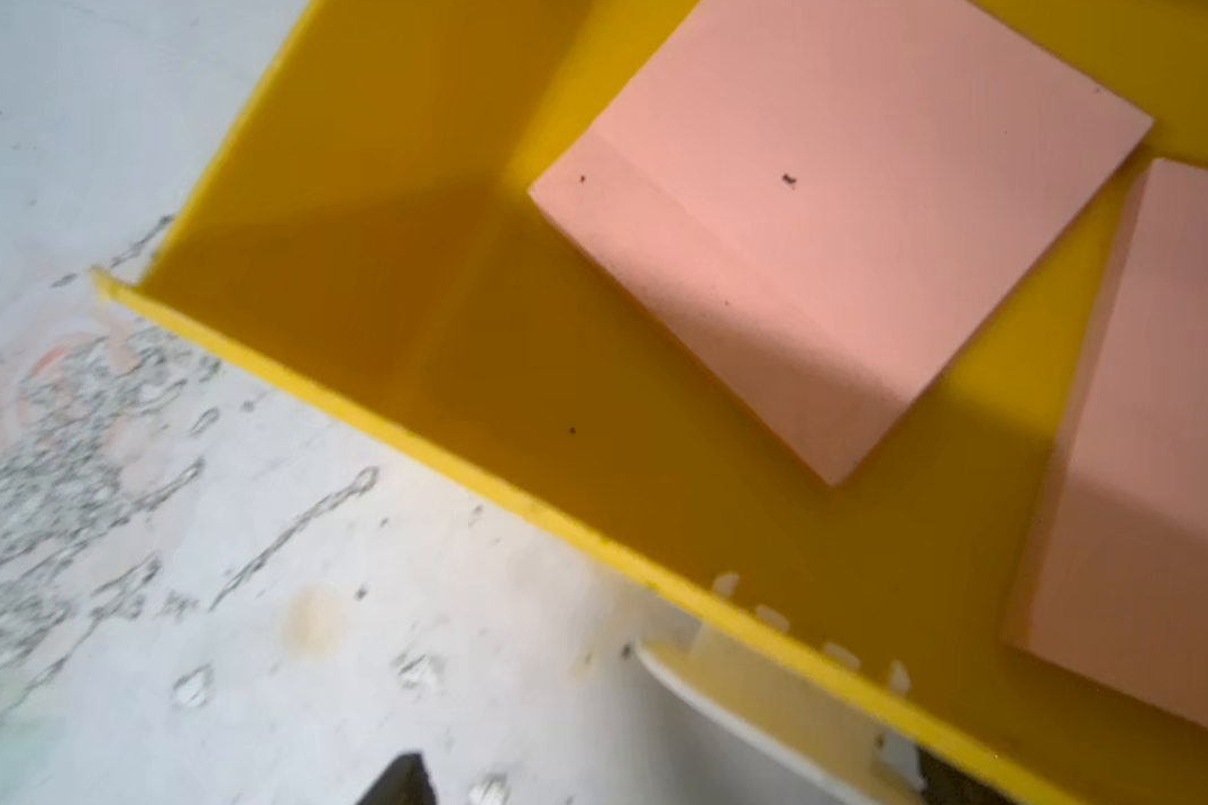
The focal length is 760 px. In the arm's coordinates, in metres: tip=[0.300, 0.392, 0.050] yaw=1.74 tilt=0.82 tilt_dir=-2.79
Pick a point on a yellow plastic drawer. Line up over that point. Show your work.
Yellow plastic drawer: at (441, 108)
Where the gripper would land: (700, 741)
Offset right in the picture ≈ -0.041 m
Offset up in the picture ≈ 0.098 m
Picture right, in the arm's axes = (cos(yaw), sin(yaw)) = (cos(1.74), sin(1.74)) = (-0.168, 0.986)
Picture up, in the arm's axes = (-sin(yaw), cos(yaw)) = (-0.986, -0.168)
Move = offset right × picture right + offset up × picture up = -0.041 × (-0.168, 0.986) + 0.098 × (-0.986, -0.168) = (-0.090, -0.057) m
Goal = tip + move = (0.300, 0.392) + (-0.090, -0.057) = (0.210, 0.335) m
Distance to move = √((-0.090)² + (-0.057)²) = 0.107 m
Already lined up (within 0.02 m)? 0.107 ≥ 0.02, so no
